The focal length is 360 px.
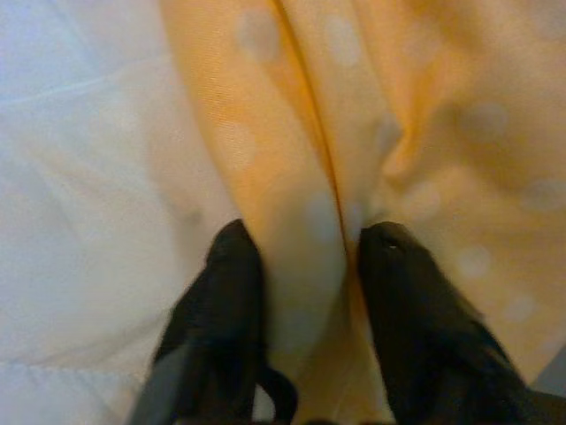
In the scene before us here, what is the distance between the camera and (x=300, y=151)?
78 millimetres

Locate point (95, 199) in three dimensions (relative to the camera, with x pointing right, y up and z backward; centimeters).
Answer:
(-5.2, 0.4, -9.7)

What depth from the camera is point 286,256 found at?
7.8 centimetres

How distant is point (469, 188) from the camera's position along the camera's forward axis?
0.312 feet

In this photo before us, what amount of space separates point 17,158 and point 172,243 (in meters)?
0.049

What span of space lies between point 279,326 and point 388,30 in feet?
0.245

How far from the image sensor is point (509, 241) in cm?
9.9

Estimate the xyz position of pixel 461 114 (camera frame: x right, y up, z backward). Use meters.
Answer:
(0.044, 0.025, -0.090)

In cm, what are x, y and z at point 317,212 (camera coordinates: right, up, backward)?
(0.7, 0.0, -7.9)

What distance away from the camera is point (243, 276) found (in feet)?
0.226

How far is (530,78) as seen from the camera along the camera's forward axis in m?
0.085

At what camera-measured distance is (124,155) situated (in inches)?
3.89

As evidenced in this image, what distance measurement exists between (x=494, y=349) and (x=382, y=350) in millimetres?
21

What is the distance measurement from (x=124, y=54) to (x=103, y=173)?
35 millimetres

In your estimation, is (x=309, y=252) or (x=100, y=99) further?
(x=100, y=99)

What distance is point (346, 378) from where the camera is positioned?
0.284ft

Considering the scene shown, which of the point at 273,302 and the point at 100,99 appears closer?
the point at 273,302

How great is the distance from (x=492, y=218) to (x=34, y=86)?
13.3 centimetres

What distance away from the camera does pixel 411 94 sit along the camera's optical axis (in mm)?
91

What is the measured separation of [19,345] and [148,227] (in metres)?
0.041
